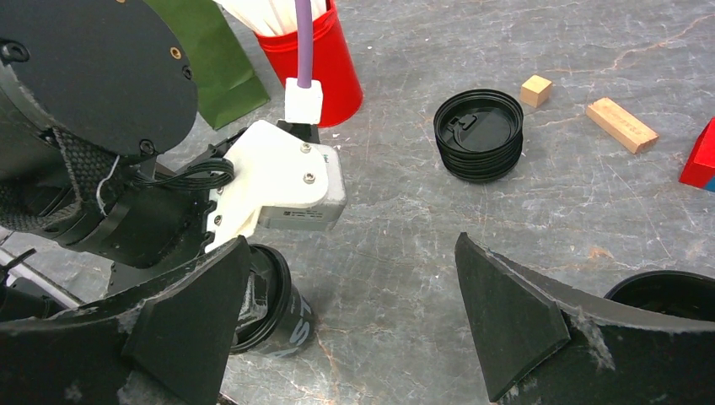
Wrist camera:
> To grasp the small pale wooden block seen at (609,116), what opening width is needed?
3.0 cm
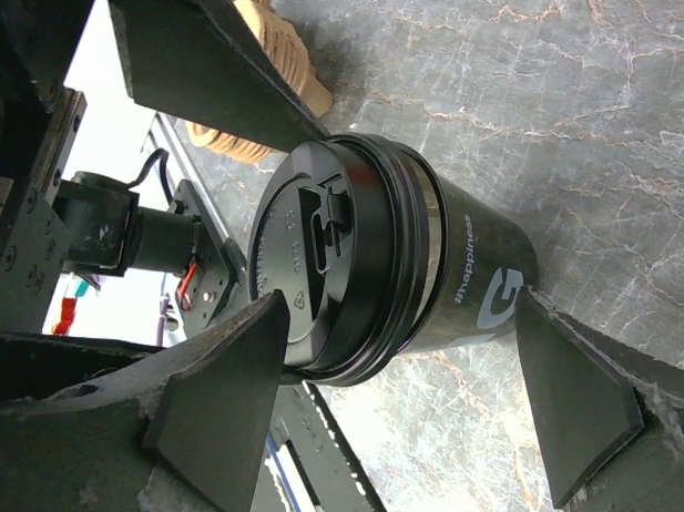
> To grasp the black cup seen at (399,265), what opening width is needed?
10.0 cm
